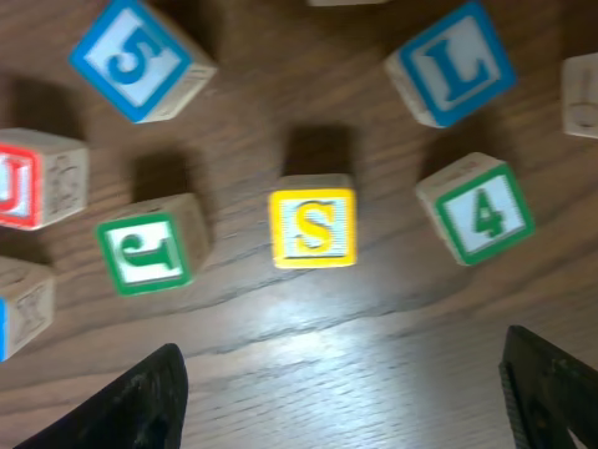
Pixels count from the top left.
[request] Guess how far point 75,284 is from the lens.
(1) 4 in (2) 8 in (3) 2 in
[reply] 2
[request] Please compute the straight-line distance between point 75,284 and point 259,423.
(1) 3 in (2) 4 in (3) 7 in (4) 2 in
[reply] 2
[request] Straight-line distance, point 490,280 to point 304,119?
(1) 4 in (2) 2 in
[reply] 1
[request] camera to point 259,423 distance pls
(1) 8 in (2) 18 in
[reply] 1
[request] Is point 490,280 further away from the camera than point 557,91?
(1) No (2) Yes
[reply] 2
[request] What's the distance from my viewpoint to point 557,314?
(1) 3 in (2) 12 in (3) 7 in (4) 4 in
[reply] 3
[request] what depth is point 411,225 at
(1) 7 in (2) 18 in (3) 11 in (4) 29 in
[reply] 1
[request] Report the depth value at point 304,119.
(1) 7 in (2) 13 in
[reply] 1
